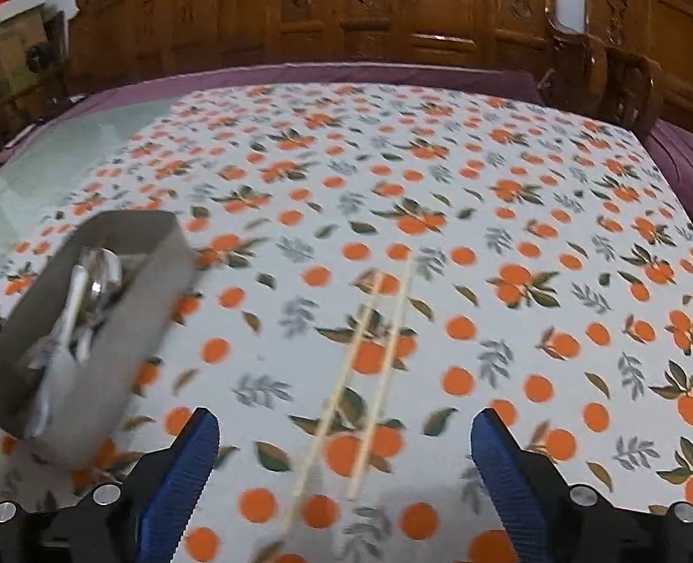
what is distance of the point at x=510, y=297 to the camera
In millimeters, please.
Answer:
I'd estimate 279 millimeters.
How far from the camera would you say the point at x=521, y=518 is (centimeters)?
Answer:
Somewhere near 7.2 centimeters.
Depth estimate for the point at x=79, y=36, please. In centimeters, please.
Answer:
Roughly 132.0 centimeters from the viewpoint.
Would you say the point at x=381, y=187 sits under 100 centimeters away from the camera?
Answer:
yes
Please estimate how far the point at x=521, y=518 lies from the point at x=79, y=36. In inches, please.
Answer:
approx 88.6 inches
